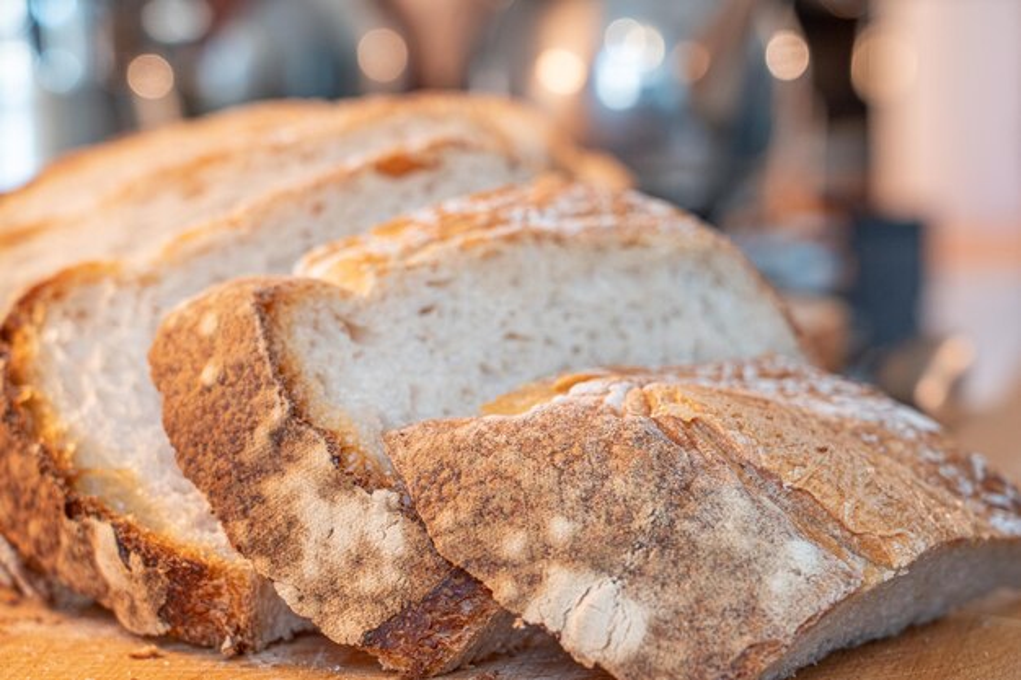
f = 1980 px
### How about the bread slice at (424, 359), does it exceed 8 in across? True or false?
False.

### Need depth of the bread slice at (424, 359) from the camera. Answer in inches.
16.3 in.

